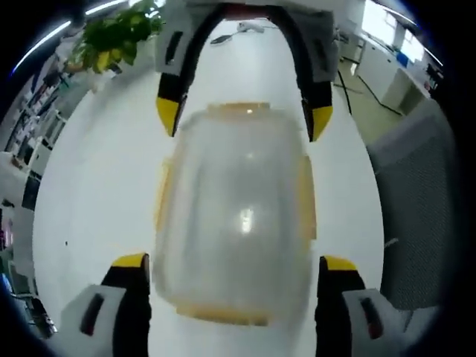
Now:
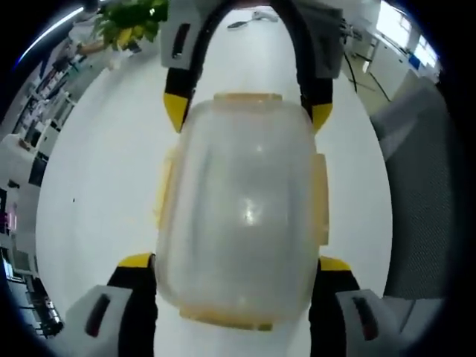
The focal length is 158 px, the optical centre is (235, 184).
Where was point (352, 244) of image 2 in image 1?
hidden
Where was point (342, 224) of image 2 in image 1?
hidden
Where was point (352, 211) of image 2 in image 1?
hidden
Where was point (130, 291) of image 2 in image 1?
on the gripper
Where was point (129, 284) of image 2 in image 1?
on the gripper
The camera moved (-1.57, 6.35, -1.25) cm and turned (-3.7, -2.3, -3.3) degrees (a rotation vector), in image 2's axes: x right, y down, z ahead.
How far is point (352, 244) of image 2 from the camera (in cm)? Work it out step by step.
Same point in image 1: hidden, so can't triangulate
Depth ≈ 13.8 cm
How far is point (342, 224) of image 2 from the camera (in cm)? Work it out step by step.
Same point in image 1: hidden, so can't triangulate
Depth ≈ 14.8 cm
